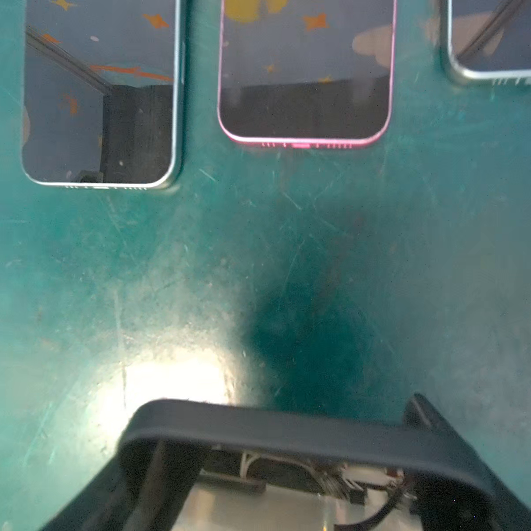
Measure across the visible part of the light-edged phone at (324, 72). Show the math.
Actual size ≈ 7.2 cm
Opposite edges: (219, 71), (392, 74)
Apparent size = √((392 - 219)² + (74 - 71)²) = 173 px
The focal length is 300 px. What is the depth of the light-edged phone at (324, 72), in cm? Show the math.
Distance from the camera = focal length × actual size / apparent size = 300 × 7.2 / 173 = 12.5 cm
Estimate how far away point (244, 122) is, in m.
0.126
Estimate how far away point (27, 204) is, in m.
0.137
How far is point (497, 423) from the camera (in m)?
0.119
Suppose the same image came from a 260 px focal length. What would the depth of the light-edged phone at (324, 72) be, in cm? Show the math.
Distance from the camera = focal length × actual size / apparent size = 260 × 7.2 / 173 = 10.8 cm
